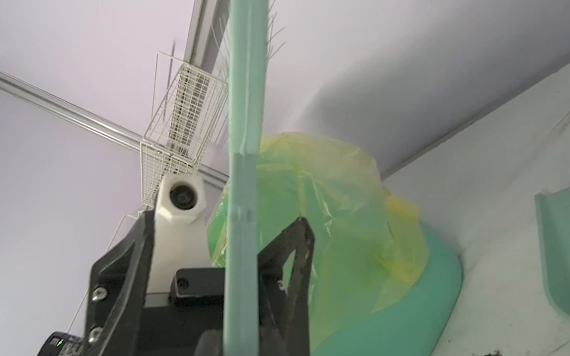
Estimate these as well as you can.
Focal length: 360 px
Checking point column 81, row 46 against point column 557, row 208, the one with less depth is point column 557, row 208.
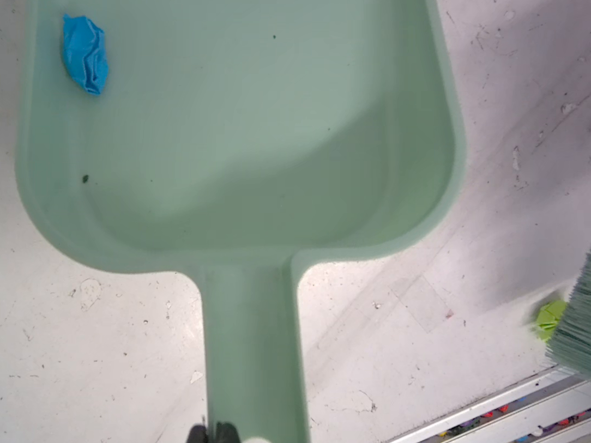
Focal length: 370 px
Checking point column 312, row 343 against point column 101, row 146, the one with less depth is point column 101, row 146.
